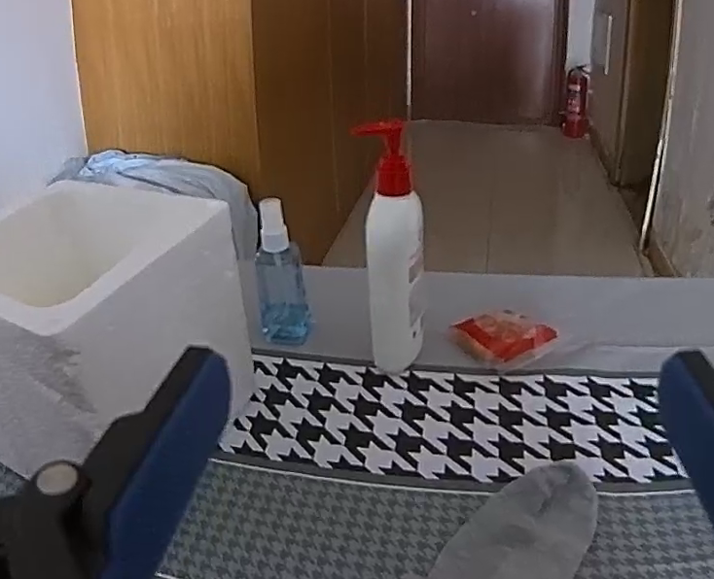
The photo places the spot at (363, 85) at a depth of 2.60 m.
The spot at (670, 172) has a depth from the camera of 1.87 m.
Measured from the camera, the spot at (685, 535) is 0.31 m away.
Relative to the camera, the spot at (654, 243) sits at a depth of 2.05 m.
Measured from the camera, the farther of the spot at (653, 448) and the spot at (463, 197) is the spot at (463, 197).
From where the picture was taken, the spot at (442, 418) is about 0.44 m away.
